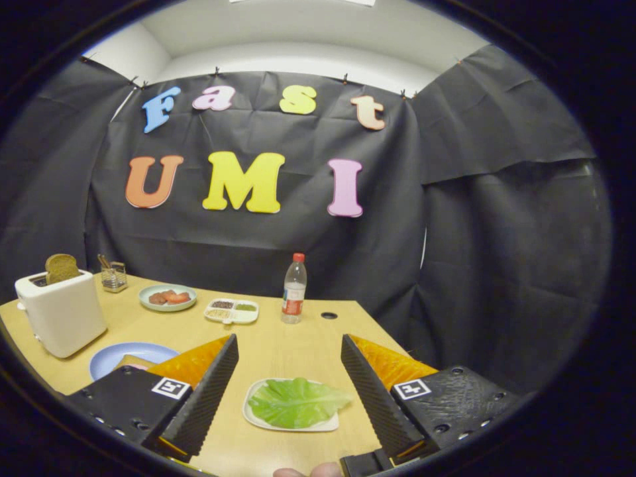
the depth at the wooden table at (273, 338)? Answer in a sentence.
The range from the camera to the wooden table at (273, 338) is 46.9 cm.
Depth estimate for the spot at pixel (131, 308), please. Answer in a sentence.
The estimated depth of the spot at pixel (131, 308) from the camera is 42.2 cm.
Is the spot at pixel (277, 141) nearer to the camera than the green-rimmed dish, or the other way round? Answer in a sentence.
Between the green-rimmed dish and the spot at pixel (277, 141), the lens is nearest to the green-rimmed dish.
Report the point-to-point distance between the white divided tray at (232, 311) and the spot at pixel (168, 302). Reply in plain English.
Straight-line distance, the white divided tray at (232, 311) to the spot at pixel (168, 302): 22.0 cm.
